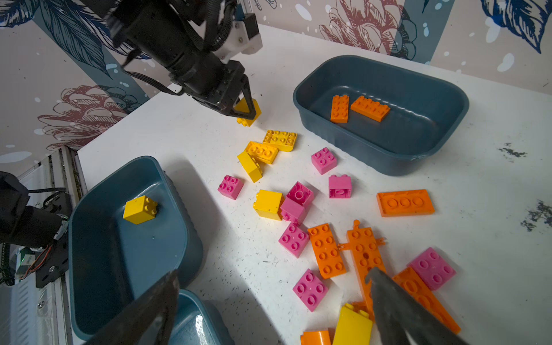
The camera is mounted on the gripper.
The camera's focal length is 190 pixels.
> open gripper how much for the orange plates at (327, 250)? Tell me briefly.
About 31 millimeters.
